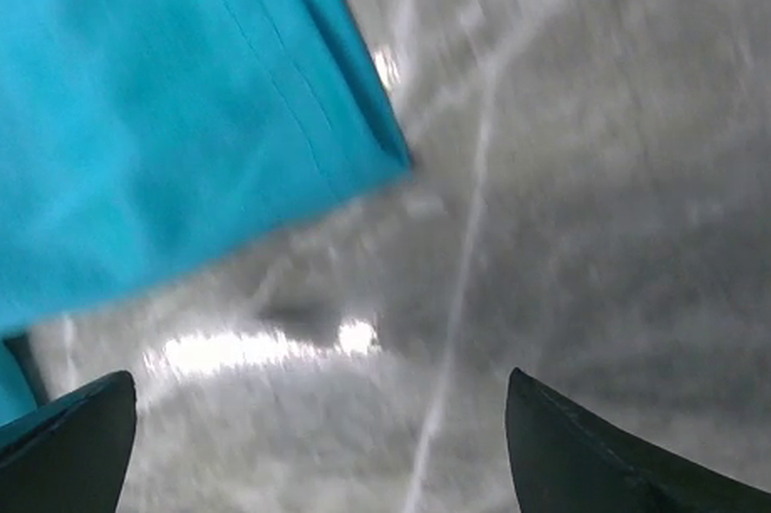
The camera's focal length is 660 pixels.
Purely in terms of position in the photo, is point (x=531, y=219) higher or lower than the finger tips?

In the photo, point (x=531, y=219) appears higher than the finger tips.

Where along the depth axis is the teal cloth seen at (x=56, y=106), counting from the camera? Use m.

0.157 metres, roughly.

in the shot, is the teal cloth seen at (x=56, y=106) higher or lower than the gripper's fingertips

In the shot, the teal cloth seen at (x=56, y=106) appears higher than the gripper's fingertips.

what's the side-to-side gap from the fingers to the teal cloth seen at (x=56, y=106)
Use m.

Looks like 0.063 metres left.

